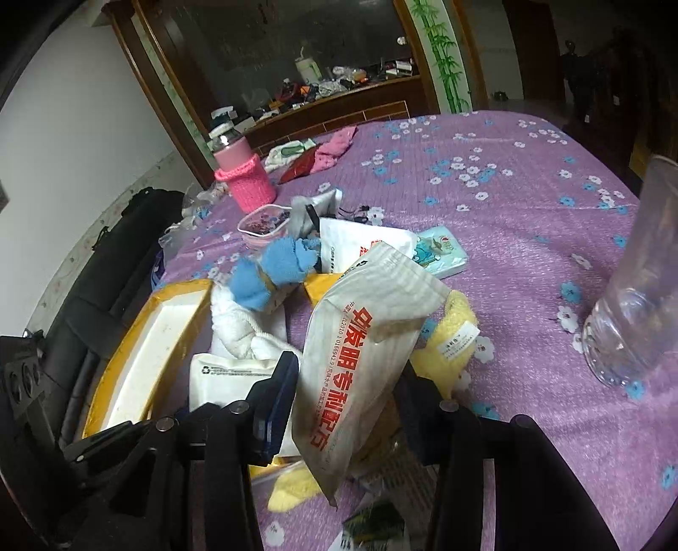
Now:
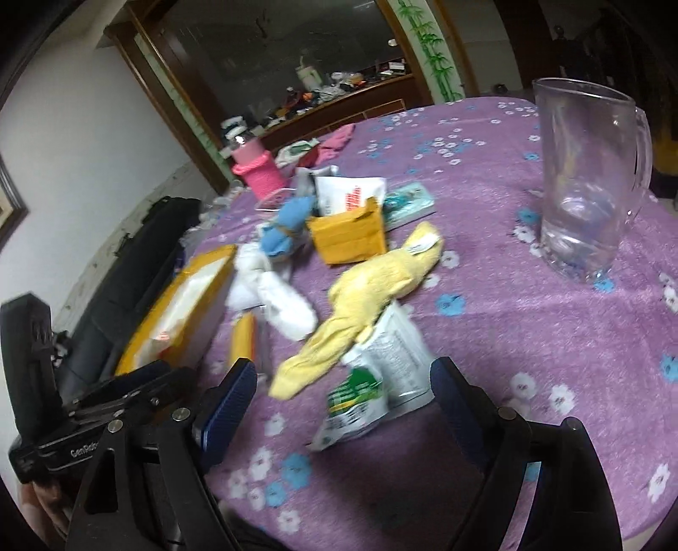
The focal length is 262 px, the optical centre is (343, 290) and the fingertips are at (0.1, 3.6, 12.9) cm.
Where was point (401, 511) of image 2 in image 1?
out of view
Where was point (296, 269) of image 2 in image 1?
[293, 320]
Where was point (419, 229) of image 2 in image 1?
[452, 309]
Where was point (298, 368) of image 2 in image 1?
[297, 481]
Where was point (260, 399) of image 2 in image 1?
[257, 503]
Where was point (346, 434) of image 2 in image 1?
out of view
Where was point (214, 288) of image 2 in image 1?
[189, 338]
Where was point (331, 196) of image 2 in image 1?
[338, 246]
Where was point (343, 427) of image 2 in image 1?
out of view
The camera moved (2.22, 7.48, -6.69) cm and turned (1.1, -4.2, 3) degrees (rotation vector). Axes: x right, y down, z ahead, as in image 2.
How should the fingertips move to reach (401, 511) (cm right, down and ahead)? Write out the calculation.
In image 1: out of view, so can't triangulate
Estimated depth ≈ 12.0 cm
Right of the camera ≈ 3.7 cm
Down from the camera ≈ 14.1 cm
Offset = (right, down, depth) − fingertips = (3.7, 14.1, 12.0) − (0.1, 3.6, 12.9) = (3.6, 10.5, -0.9) cm
Between the fingers? no
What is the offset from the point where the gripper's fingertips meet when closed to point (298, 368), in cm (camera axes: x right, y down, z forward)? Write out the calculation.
In image 1: (297, 481)
Lens distortion: too large to triangulate
Estimated depth ≈ 22.2 cm
Right of the camera ≈ -4.0 cm
Down from the camera ≈ 6.9 cm
Offset = (right, down, depth) − fingertips = (-4.0, 6.9, 22.2) − (0.1, 3.6, 12.9) = (-4.1, 3.3, 9.3) cm
Between the fingers? no
